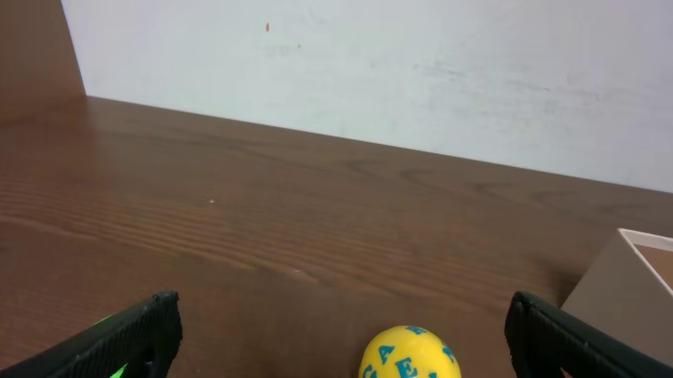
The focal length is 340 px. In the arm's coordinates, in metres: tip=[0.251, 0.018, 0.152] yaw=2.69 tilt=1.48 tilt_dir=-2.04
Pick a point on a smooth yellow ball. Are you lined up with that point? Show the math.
Smooth yellow ball: pixel (407, 353)
Going straight down, the gripper lands: below the picture
Error right in the picture ≈ 0.057 m
Error up in the picture ≈ 0.059 m
Picture right, in the arm's axes = (cos(yaw), sin(yaw)) = (cos(2.69), sin(2.69)) = (-0.900, 0.436)
Picture up, in the arm's axes = (-sin(yaw), cos(yaw)) = (-0.436, -0.900)
Move = error right · picture right + error up · picture up = 0.057 · (-0.900, 0.436) + 0.059 · (-0.436, -0.900) = (-0.077, -0.028) m
Goal = tip + move = (0.251, 0.018) + (-0.077, -0.028) = (0.174, -0.010) m
Distance to move = √((-0.077)² + (-0.028)²) = 0.082 m
Lined up (within 0.02 m)? 0.082 ≥ 0.02, so no
